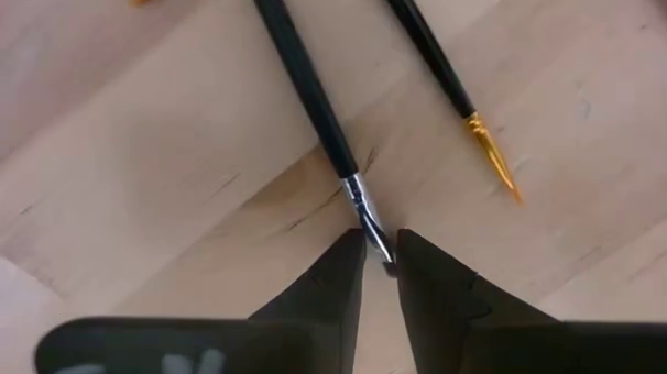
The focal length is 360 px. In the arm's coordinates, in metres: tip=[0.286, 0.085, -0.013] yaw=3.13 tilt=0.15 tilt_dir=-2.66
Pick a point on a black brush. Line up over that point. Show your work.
Black brush: pixel (314, 101)
Where the gripper would land: (383, 256)
Offset right in the picture ≈ -0.021 m
Offset up in the picture ≈ 0.046 m
Picture right, in the arm's axes = (cos(yaw), sin(yaw)) = (cos(3.13), sin(3.13)) = (-1.000, 0.012)
Picture up, in the arm's axes = (-sin(yaw), cos(yaw)) = (-0.012, -1.000)
Move = offset right × picture right + offset up × picture up = -0.021 × (-1.000, 0.012) + 0.046 × (-0.012, -1.000) = (0.020, -0.046) m
Target = tip + move = (0.286, 0.085) + (0.020, -0.046) = (0.306, 0.039) m
Length of the move = √(0.020² + (-0.046)²) = 0.050 m
Lined up to begin with (within 0.02 m)? 0.050 ≥ 0.02, so no
